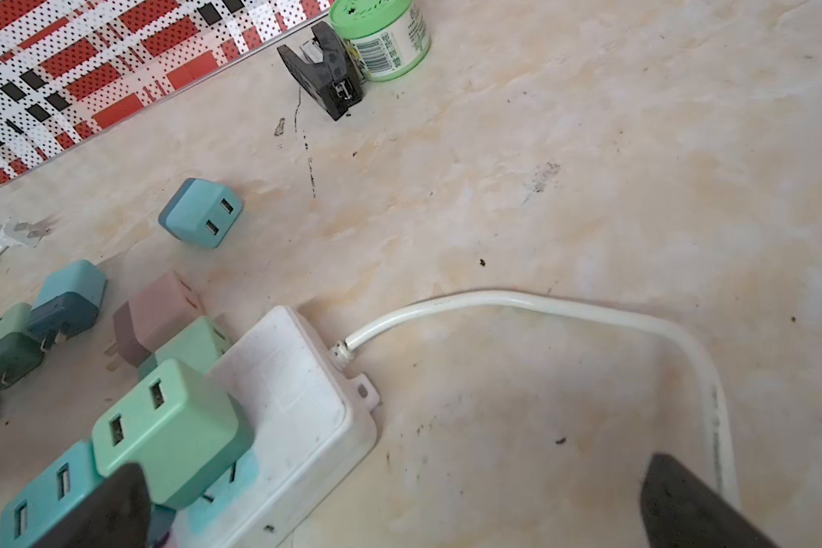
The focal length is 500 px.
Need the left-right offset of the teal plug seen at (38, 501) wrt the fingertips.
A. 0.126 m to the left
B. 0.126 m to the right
A.
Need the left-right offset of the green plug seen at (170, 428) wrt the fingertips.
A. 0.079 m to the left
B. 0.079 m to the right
A.
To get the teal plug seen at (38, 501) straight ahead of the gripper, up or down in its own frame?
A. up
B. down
B.
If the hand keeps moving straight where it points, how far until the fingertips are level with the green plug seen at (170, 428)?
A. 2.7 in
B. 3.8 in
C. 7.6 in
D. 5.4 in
A.
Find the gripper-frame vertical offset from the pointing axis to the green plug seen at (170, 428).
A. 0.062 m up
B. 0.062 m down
B.
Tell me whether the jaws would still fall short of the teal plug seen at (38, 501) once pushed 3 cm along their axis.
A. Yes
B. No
A.
